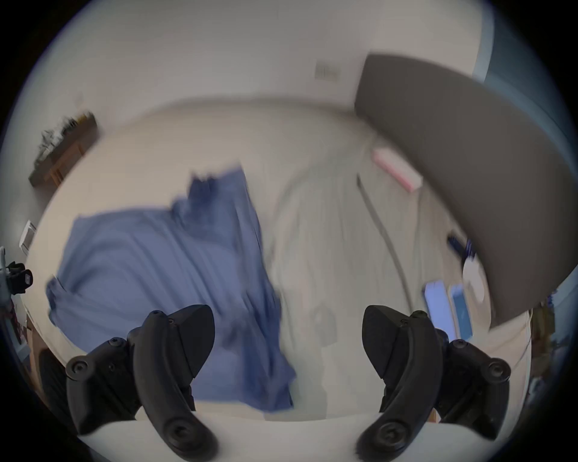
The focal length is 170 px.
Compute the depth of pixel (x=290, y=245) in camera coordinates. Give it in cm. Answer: 32.6 cm
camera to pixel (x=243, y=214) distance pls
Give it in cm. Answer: 34.1 cm
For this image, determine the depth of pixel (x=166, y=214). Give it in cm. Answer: 32.8 cm
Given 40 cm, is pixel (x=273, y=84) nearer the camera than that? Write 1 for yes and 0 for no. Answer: 0
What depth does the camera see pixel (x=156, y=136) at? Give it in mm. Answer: 570 mm
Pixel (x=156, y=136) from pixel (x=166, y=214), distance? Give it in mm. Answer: 604 mm
